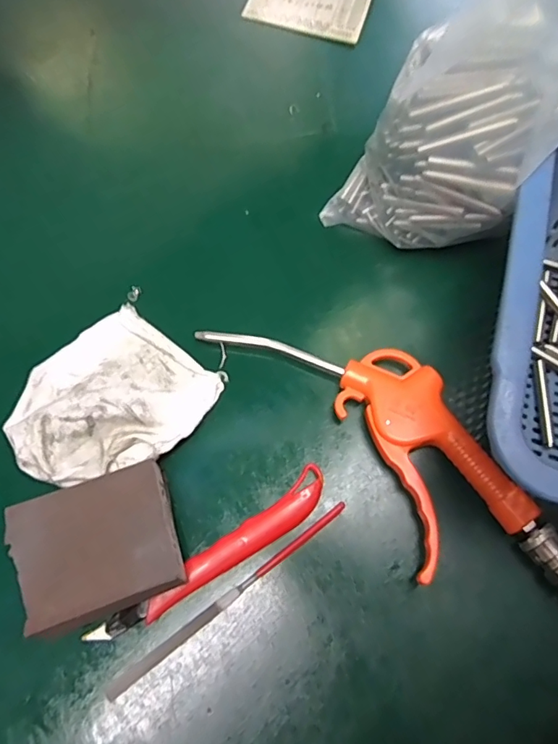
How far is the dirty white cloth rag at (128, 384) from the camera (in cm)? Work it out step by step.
Opposite edges: (19, 469), (181, 348)
True size: about 12.5 cm
Size in the image = sqrt((181 - 19)^2 + (469 - 348)^2) = 202 px
Focal length: about 490 px
Depth = focal length * true size / size in the image = 490 * 12.5 / 202 = 30.3 cm
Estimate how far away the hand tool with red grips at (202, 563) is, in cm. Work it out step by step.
Opposite edges: (96, 641), (321, 471)
True size: about 16.0 cm
Size in the image = sqrt((321 - 96)^2 + (641 - 471)^2) = 282 px
Depth = focal length * true size / size in the image = 490 * 16.0 / 282 = 27.8 cm
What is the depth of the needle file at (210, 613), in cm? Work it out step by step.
Opposite edges: (106, 697), (344, 501)
True size: about 17.6 cm
Size in the image = sqrt((344 - 106)^2 + (697 - 501)^2) = 308 px
Depth = focal length * true size / size in the image = 490 * 17.6 / 308 = 28.0 cm
